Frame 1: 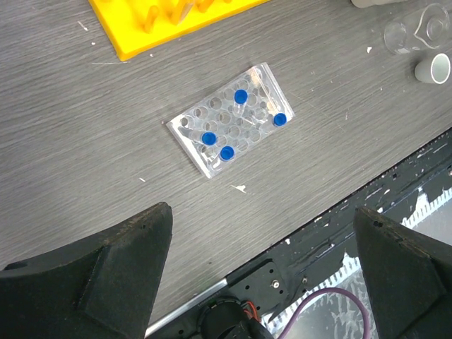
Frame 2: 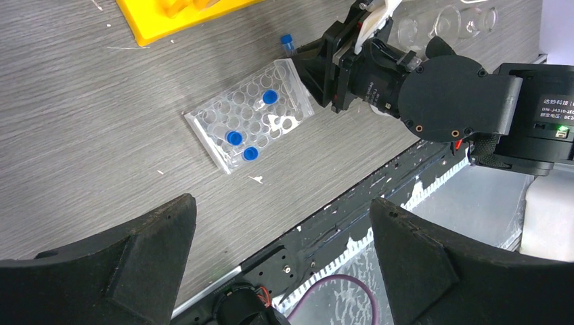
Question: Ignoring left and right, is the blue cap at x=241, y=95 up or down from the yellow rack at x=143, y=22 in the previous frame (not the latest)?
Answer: down

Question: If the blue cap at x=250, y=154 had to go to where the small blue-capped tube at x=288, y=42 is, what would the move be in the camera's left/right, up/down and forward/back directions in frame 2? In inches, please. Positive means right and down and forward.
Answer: 1.5, -5.5, 2.8

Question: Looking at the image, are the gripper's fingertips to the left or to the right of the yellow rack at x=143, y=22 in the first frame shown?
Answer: right

